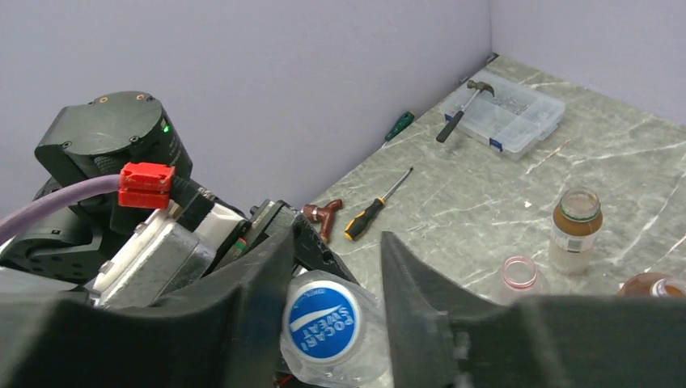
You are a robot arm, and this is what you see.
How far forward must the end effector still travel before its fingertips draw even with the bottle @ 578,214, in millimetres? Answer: 160
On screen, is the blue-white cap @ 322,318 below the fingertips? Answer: yes
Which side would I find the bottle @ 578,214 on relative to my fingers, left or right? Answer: right
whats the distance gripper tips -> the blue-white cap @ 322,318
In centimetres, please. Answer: 3.7
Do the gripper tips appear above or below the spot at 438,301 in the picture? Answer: above
